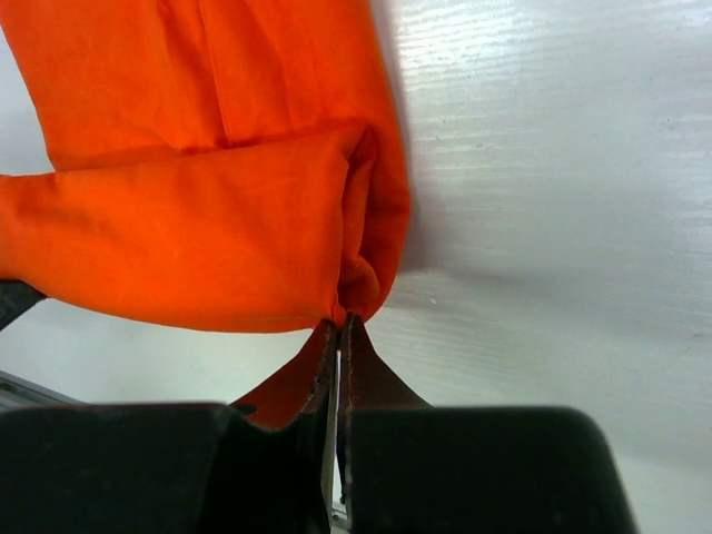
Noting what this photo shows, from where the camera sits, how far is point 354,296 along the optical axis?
162 millimetres

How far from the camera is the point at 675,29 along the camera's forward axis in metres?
0.11

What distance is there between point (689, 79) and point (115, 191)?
214 millimetres

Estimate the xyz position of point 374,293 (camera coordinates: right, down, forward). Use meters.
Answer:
(0.006, 0.008, 0.163)

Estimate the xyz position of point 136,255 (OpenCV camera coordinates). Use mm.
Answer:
(-98, -7, 193)

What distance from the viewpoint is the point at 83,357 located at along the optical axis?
346mm

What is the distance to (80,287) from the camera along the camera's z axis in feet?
0.70

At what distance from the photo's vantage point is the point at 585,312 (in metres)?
0.15

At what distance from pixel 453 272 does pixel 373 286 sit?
3.3 cm

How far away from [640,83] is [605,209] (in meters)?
0.04

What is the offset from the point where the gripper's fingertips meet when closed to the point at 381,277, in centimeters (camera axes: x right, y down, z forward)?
(1.4, -1.6, 2.0)

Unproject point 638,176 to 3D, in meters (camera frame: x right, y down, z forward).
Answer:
(0.084, -0.028, 0.130)

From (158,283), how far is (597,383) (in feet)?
0.59

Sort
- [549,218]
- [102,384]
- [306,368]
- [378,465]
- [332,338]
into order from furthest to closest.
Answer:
[102,384]
[549,218]
[332,338]
[306,368]
[378,465]

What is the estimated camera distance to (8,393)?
45.3 cm

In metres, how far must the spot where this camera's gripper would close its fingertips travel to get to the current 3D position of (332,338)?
0.03

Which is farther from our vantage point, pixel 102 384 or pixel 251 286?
pixel 102 384

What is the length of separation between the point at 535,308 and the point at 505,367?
3.0 cm

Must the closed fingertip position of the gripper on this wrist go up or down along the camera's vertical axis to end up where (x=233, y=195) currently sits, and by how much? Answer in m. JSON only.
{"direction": "up", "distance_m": 0.048}

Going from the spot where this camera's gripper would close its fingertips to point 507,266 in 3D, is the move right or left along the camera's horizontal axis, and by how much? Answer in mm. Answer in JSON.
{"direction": "right", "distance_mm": 59}

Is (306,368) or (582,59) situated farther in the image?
(582,59)

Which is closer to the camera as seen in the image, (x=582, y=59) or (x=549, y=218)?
(x=582, y=59)

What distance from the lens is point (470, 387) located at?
188 mm

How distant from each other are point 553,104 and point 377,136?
5.8 cm

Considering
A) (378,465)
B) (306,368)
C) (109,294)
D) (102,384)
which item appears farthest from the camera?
(102,384)

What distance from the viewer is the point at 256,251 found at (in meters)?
0.16

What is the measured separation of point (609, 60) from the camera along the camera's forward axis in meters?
0.12
